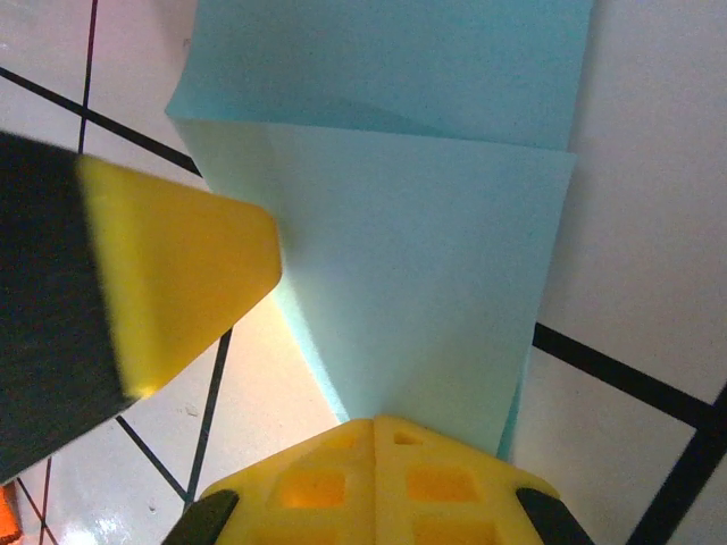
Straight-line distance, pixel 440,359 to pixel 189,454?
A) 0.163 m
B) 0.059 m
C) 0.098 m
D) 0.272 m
C
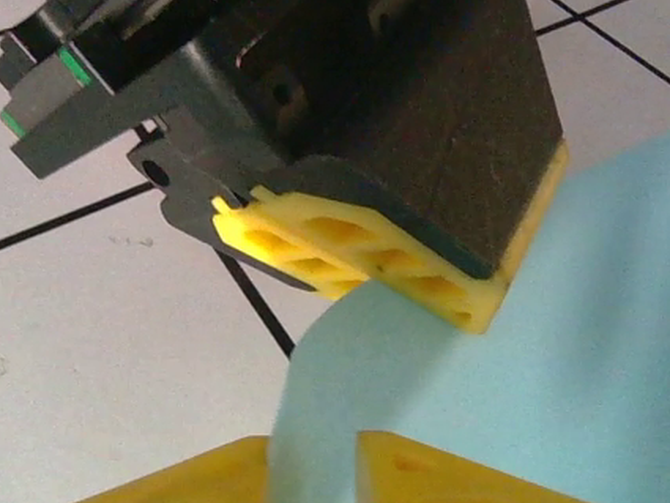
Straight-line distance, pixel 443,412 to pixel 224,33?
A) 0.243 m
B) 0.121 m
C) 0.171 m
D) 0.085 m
B
